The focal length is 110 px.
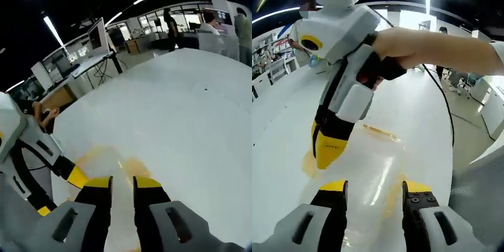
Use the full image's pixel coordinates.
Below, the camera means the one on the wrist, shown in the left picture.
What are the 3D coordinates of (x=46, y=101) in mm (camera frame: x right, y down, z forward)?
(-1363, -430, 1526)

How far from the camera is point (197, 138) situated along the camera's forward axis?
0.21 m

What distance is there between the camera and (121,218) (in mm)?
155

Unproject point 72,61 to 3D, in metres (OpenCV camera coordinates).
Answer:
(-2.064, -2.558, 3.482)

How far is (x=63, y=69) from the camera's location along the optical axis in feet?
11.28

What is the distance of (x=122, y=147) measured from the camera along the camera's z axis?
0.888ft

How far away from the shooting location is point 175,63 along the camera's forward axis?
520mm

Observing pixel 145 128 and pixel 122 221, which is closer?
pixel 122 221

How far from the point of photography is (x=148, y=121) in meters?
0.30

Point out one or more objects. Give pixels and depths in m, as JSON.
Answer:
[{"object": "container", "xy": [105, 157], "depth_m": 0.266}]

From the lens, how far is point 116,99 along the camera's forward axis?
0.44 m

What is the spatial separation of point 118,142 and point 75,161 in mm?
143

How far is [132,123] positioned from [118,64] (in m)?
0.68

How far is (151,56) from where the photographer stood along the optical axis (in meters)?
3.00

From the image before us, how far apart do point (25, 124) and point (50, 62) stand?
4.73 metres

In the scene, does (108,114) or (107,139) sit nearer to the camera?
(107,139)

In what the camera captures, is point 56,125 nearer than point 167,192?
No

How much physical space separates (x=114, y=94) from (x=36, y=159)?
42.5 centimetres
